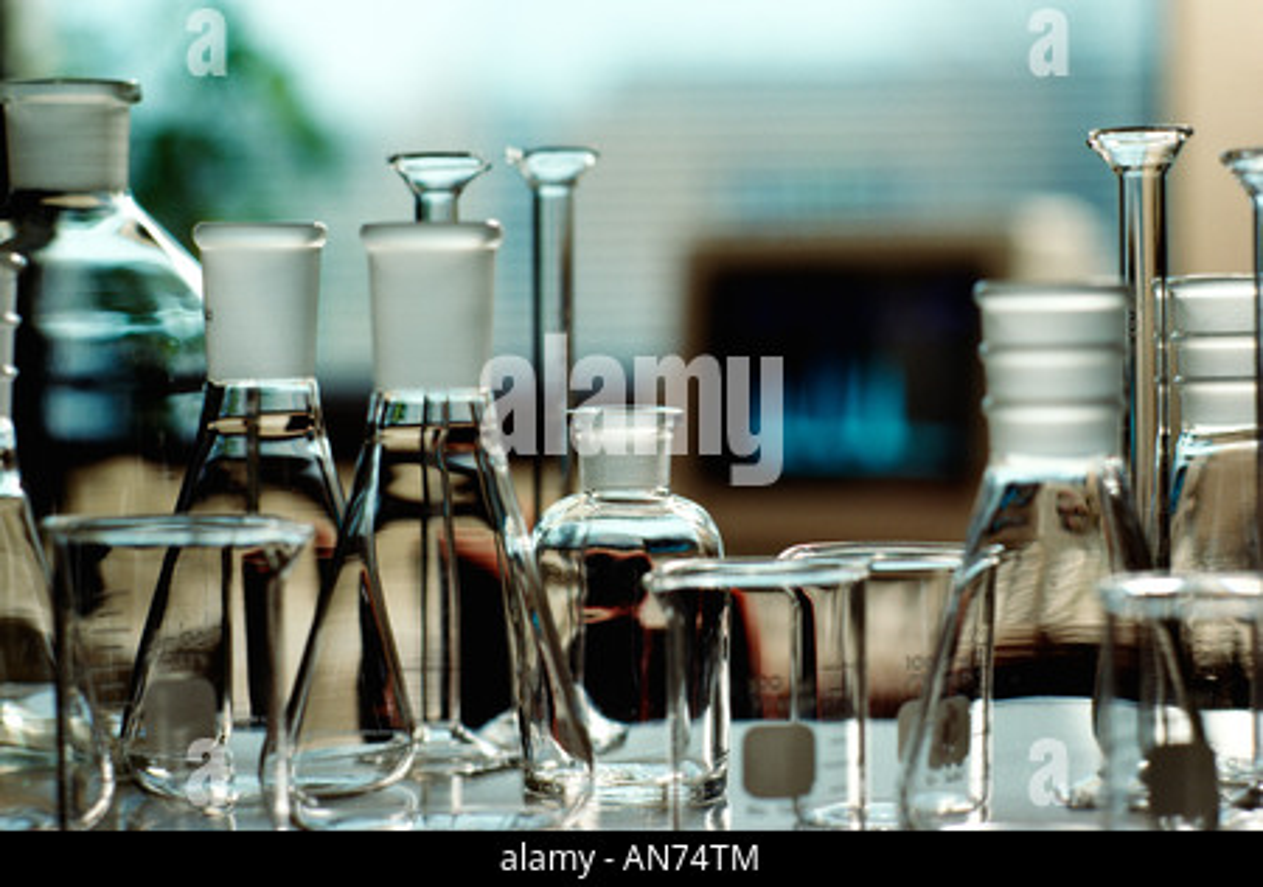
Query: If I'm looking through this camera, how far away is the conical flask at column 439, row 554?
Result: Roughly 81.0 centimeters.
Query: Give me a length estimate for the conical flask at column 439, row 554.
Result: Looks like 18.1 centimeters.
